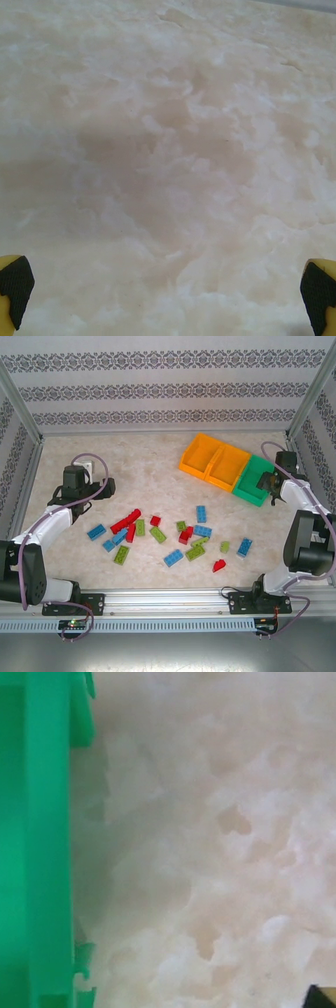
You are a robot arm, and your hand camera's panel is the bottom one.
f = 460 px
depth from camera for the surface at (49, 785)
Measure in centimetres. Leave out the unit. 10.7
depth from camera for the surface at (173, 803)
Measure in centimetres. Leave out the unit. 19.0
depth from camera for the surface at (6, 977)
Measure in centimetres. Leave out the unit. 17.6
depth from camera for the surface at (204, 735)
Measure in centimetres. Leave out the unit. 19.4
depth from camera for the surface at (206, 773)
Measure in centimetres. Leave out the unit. 19.2
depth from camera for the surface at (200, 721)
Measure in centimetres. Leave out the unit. 19.5
